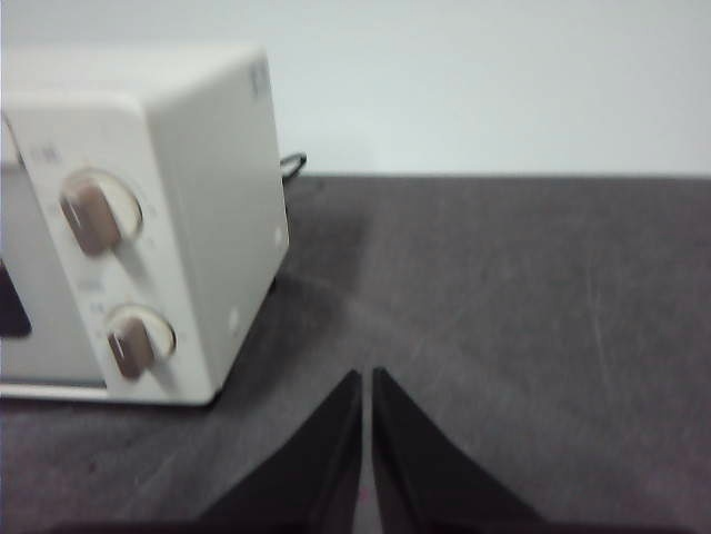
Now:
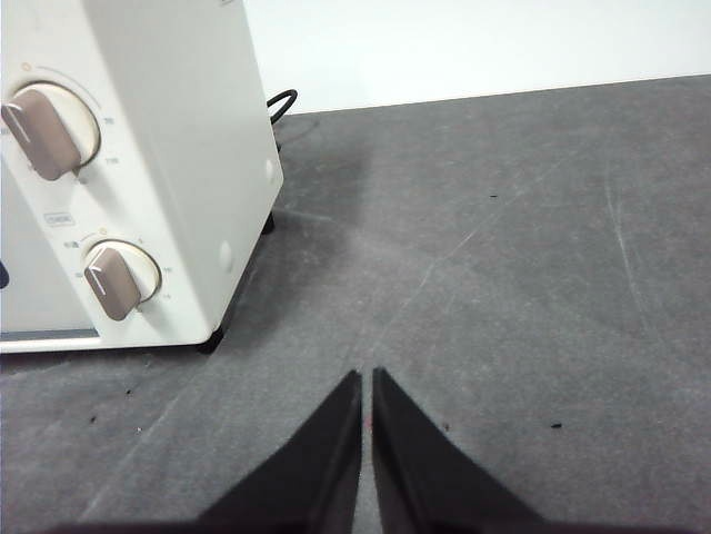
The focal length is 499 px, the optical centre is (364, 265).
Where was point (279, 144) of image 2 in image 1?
[287, 205]
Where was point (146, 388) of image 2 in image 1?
[144, 442]
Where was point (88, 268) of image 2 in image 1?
[112, 334]
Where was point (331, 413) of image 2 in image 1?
on the gripper
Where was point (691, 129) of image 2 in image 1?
[669, 227]
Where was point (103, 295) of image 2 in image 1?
[122, 358]
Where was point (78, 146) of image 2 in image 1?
[119, 227]
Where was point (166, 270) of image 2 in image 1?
[180, 336]
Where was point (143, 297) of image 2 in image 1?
[156, 359]
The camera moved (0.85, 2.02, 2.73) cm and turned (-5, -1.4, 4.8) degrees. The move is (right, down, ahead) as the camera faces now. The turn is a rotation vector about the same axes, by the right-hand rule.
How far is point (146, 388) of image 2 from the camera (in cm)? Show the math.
Same point in image 1: (144, 442)
Lens distortion: small
Without the rotation = (144, 442) rotated by (5, 1.4, -4.8) degrees = (177, 409)
Shift in x = 177 - 146 = 31 px
Pixels from centre = 177 - 364 = -187 px
Depth = (focal length * move right - pixels from centre * move ahead) / shift = (499 * 0.85 - (-187) * 2.73) / 31 = (424.15 - (-510.51)) / 31 = 934.66 / 31 = 30.2 cm
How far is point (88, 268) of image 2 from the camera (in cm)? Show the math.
Same point in image 1: (112, 334)
Lens distortion: small
Without the rotation = (112, 334) rotated by (5, 1.4, -4.8) degrees = (134, 309)
Shift in x = 134 - 88 = 46 px
Pixels from centre = 134 - 364 = -230 px
Depth = (focal length * move right - pixels from centre * move ahead) / shift = (499 * 0.85 - (-230) * 2.73) / 46 = (424.15 - (-627.9)) / 46 = 1052.05 / 46 = 22.9 cm
